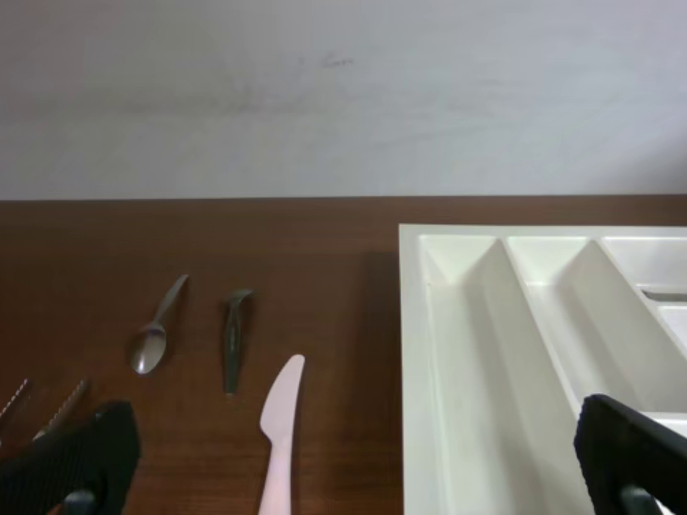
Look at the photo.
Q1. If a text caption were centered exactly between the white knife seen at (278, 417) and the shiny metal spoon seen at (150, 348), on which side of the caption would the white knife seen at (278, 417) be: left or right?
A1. right

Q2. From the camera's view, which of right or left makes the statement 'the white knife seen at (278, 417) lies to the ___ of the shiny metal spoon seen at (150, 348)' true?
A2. right

